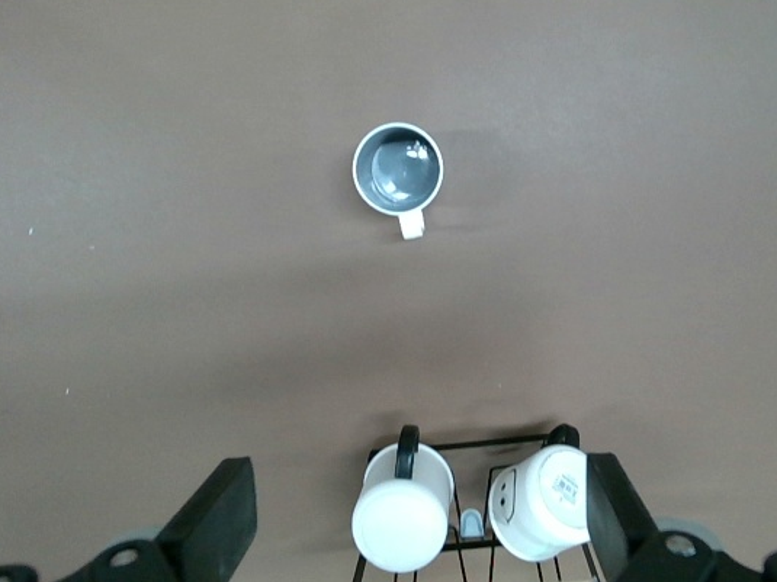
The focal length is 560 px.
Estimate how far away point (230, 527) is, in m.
0.133
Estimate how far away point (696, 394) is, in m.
0.643
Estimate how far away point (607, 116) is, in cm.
59.3
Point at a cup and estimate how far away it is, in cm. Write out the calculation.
Pixel: (404, 501)
Opposite edges: (386, 570), (423, 444)
Span in pixels = sqrt((423 - 386)**2 + (570 - 444)**2) = 131 px
Physical span ~ 11.7 cm
Depth = focal length * physical span / span in pixels = 560 * 11.7 / 131 = 50.0 cm
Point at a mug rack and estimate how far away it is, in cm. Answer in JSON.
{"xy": [456, 547], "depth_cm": 58.3}
